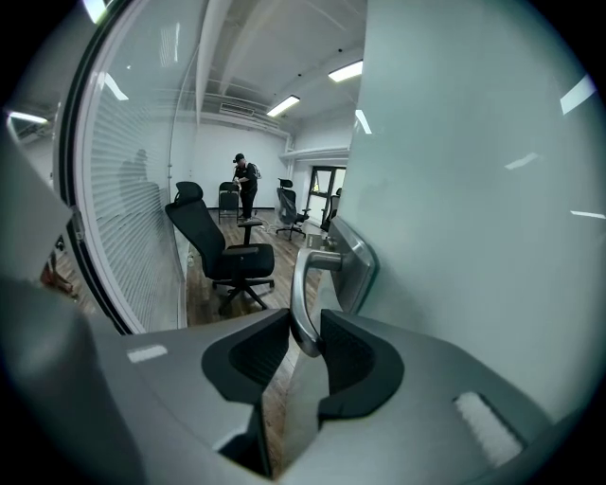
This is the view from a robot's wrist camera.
Query: farther from camera: the surface at (280,369) or the surface at (290,118)? Tell me briefly.
Result: The surface at (290,118), I'd say.
Query: How far away from the viewer does the surface at (200,200) sit? Tell me briefly.
Result: Its depth is about 1.07 m.
Query: hey which is further back, the surface at (346,143) or the surface at (221,296)
Tell me briefly.
Result: The surface at (346,143), it's more distant.
Query: The surface at (346,143) to the surface at (200,200), how far? Tell me briefly.
Result: Straight line: 3.22 m.
Query: What depth does the camera see the surface at (224,290) at? Tell me briefly.
Result: About 1.30 m from the camera.
Query: Would you say the surface at (294,170) sits under 2 m away from the camera?
Result: No.
